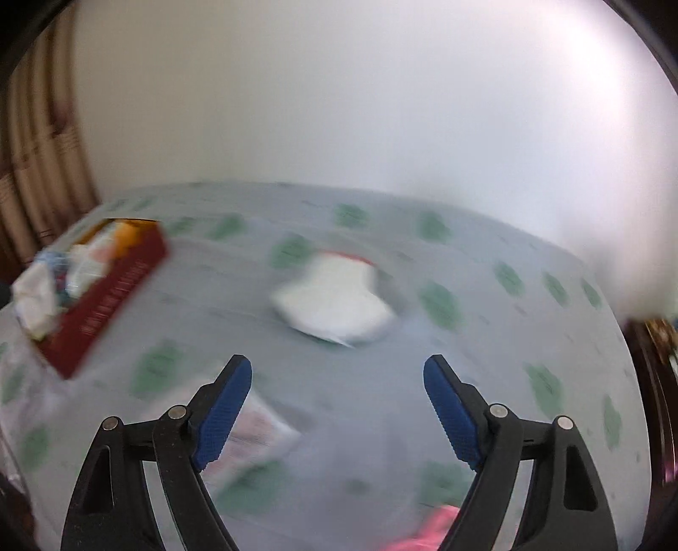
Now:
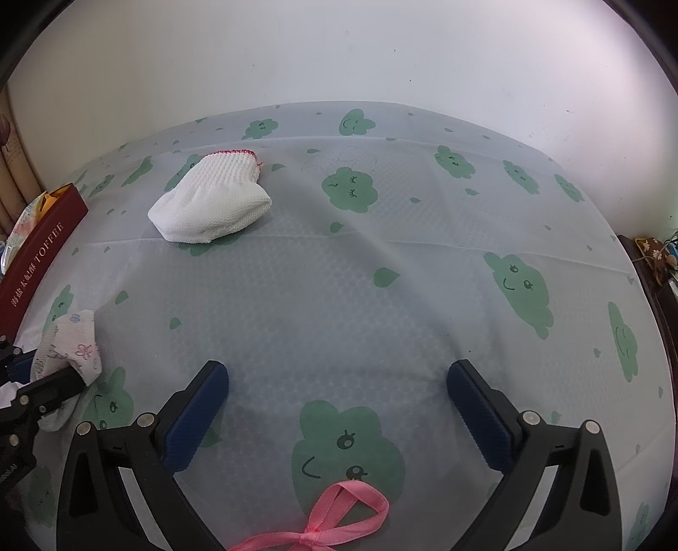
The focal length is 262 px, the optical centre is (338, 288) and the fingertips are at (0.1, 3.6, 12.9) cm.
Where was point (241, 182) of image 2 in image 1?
[368, 295]
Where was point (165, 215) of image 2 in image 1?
[302, 309]
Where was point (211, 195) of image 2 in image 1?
[347, 305]
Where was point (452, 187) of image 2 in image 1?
[509, 308]
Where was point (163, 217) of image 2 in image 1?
[300, 311]
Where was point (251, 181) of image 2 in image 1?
[374, 294]
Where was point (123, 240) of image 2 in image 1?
[235, 311]
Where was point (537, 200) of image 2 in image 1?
[567, 314]
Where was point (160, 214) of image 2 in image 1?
[295, 307]
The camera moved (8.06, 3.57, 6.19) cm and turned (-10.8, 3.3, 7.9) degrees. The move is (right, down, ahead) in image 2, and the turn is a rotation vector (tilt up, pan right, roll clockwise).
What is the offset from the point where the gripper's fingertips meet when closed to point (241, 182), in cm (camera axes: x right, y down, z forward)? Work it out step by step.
Same point in image 1: (368, 295)
Lens distortion: too large to triangulate
Estimated depth ≈ 16.5 cm
Right of the camera ≈ -6.8 cm
Down from the camera ≈ -7.4 cm
From the fingertips = (right, down, depth) - fingertips = (-6.8, -7.4, 16.5) - (0.1, 3.6, 12.9) = (-6.9, -11.0, 3.6) cm
Between the fingers? no
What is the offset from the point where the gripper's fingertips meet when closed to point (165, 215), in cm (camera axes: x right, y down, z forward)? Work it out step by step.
Same point in image 1: (302, 309)
Lens distortion: too large to triangulate
Estimated depth ≈ 15.3 cm
Right of the camera ≈ -12.4 cm
Down from the camera ≈ -5.2 cm
From the fingertips = (right, down, depth) - fingertips = (-12.4, -5.2, 15.3) - (0.1, 3.6, 12.9) = (-12.5, -8.8, 2.4) cm
Between the fingers? no
